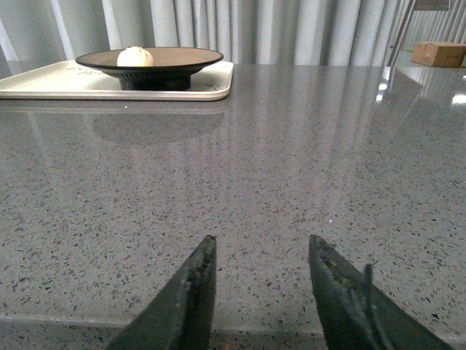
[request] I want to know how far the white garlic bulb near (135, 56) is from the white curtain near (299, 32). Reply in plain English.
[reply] It comes to 17 inches.
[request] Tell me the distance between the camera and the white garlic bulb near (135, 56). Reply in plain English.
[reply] It's roughly 17 inches from the lens.
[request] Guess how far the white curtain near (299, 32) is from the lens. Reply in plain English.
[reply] 27 inches from the camera.
